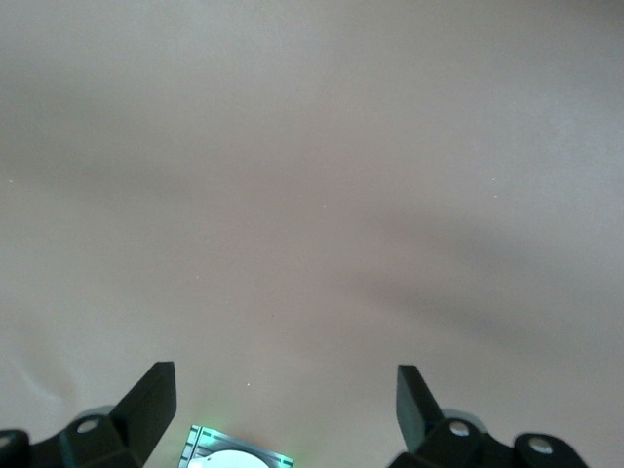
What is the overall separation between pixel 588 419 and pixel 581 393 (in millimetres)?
53

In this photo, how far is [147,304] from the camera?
592mm

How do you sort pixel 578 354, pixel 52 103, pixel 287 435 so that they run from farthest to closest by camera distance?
pixel 287 435, pixel 578 354, pixel 52 103

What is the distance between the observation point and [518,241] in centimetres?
50.4

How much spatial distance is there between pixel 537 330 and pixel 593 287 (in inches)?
3.69

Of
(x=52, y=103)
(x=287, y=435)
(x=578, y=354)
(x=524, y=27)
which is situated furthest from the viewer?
(x=287, y=435)

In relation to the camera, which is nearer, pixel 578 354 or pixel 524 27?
pixel 524 27

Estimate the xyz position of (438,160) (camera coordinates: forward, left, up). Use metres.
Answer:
(0.480, -0.158, 0.096)

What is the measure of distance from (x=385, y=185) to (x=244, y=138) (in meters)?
0.20

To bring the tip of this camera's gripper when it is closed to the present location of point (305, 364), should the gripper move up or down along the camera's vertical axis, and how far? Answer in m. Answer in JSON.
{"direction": "down", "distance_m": 0.145}

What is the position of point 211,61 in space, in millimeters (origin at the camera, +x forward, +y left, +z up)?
(466, 128, 216)

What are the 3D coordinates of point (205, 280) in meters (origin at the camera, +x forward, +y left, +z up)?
(0.567, 0.164, -0.067)

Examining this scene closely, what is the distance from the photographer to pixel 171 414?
0.473 feet

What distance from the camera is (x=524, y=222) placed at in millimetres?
495

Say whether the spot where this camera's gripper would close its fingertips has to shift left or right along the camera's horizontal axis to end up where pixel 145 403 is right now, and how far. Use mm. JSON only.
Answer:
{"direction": "left", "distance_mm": 45}

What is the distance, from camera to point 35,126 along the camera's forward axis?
51.2 cm

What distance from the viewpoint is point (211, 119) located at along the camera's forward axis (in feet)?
1.60

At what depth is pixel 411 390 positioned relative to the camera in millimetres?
126

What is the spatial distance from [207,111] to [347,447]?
58.6 centimetres

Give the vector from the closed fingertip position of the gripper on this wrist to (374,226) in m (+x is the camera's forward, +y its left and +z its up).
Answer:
(0.352, -0.093, 0.072)

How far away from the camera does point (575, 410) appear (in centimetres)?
58.0

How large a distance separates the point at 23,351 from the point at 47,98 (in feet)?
1.43

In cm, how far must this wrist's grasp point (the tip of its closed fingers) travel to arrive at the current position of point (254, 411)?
54.6

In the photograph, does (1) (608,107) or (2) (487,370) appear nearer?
(1) (608,107)

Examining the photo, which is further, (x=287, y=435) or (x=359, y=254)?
(x=287, y=435)

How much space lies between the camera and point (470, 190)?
488 mm

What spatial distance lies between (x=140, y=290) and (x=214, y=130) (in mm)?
278
